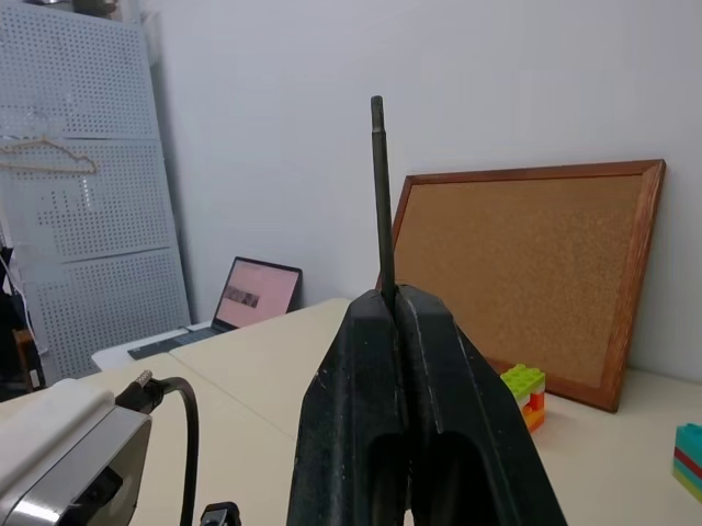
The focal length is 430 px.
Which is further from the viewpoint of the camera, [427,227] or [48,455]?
[427,227]

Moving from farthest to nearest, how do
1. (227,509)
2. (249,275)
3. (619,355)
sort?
(249,275), (619,355), (227,509)

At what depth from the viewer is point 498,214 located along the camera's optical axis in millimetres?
691

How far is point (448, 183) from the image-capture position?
783 millimetres

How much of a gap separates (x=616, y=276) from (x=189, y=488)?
54.4 cm

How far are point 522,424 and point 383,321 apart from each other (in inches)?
1.06

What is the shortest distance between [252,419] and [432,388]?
524mm

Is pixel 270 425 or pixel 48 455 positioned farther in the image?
pixel 270 425

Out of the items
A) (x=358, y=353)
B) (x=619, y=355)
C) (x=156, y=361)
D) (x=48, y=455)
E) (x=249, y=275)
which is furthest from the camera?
(x=249, y=275)

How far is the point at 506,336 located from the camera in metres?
0.622

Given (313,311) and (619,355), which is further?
(313,311)

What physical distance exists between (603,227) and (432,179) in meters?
0.320

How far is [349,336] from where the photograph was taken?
7.2cm

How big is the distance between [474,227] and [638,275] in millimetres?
251

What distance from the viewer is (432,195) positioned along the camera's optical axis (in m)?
0.797

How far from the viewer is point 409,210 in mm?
825

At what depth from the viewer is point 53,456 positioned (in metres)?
0.116

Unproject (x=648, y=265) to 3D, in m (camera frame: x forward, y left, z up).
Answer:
(0.607, -0.429, 0.003)

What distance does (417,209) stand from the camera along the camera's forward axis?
0.812m

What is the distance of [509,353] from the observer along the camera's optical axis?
61.1cm

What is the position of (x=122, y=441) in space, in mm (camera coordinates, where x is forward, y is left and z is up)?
(129, 69, -53)

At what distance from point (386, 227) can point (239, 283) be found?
1.335 metres

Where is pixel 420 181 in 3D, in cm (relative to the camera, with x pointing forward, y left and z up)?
(83.2, -14.1, 16.7)
